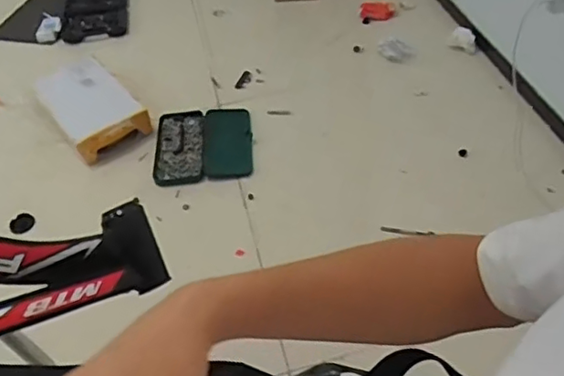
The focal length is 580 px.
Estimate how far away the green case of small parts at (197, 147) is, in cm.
149.8
